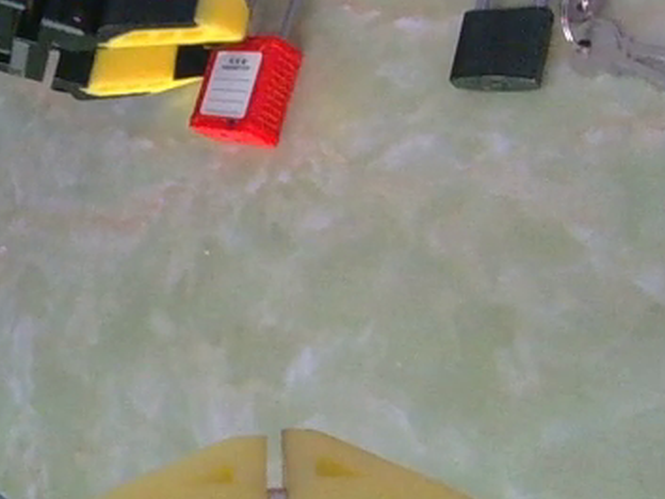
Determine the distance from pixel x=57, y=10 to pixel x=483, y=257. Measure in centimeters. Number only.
17.6

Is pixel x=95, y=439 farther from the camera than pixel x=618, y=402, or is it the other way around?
pixel x=95, y=439

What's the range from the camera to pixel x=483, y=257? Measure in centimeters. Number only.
25.9

